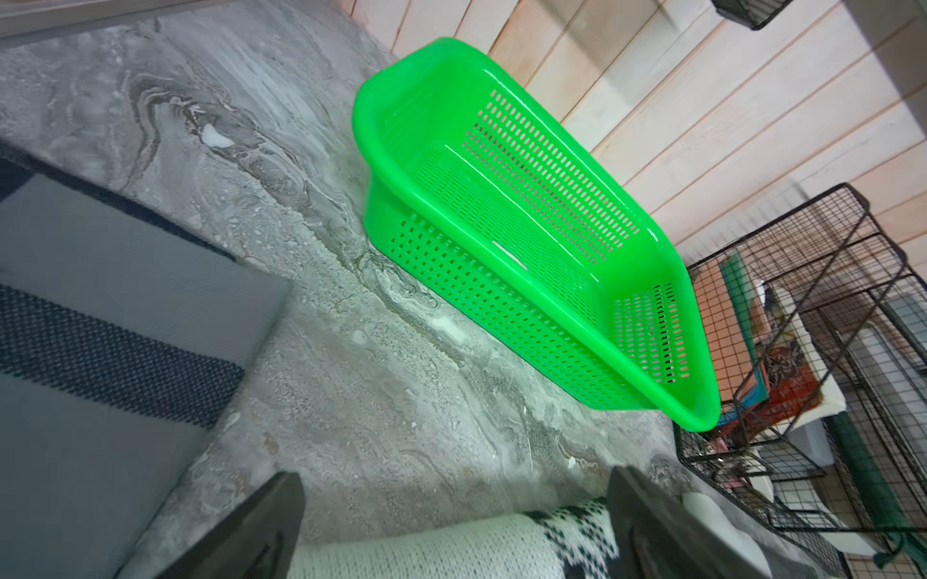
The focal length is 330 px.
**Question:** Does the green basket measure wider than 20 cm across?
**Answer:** Yes

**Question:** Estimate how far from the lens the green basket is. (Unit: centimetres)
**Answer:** 39.6 cm

